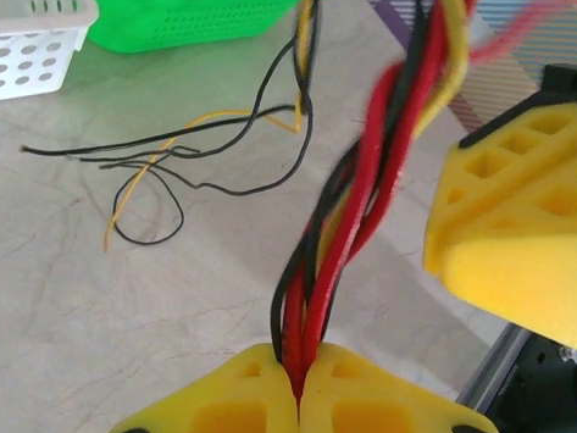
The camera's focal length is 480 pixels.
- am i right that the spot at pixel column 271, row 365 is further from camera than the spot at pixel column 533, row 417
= Nope.
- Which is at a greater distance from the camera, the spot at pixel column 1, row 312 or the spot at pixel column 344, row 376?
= spot at pixel column 1, row 312
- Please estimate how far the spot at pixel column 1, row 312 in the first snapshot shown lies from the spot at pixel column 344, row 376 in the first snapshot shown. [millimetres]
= 247
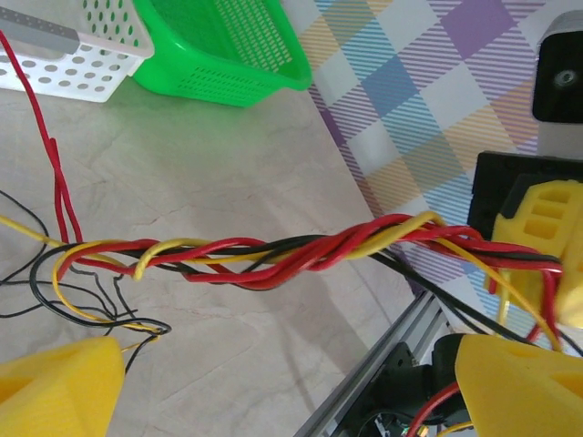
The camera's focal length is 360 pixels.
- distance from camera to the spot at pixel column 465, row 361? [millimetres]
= 91
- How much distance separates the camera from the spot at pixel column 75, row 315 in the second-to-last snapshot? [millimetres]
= 281
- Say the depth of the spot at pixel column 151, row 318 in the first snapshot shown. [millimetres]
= 303
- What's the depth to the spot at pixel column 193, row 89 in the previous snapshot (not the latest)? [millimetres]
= 404
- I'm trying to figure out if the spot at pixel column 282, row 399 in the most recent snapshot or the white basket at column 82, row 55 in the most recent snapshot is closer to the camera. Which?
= white basket at column 82, row 55 in the most recent snapshot
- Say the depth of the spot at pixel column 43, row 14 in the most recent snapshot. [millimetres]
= 332
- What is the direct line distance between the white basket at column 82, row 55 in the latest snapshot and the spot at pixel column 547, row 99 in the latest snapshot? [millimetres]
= 302
